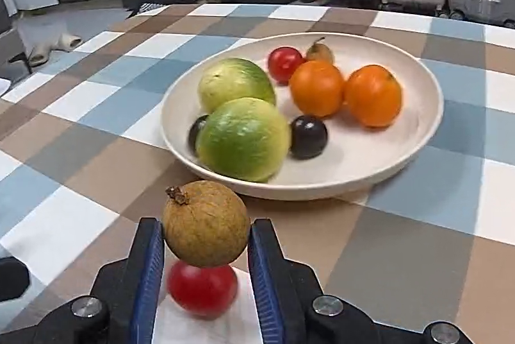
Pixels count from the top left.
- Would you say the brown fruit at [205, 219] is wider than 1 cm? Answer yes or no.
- yes
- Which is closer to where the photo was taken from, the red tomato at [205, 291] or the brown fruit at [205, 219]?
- The brown fruit is closest.
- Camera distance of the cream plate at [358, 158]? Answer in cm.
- Depth: 23.0 cm.
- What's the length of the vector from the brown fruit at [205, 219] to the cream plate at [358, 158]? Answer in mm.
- Around 151 mm.
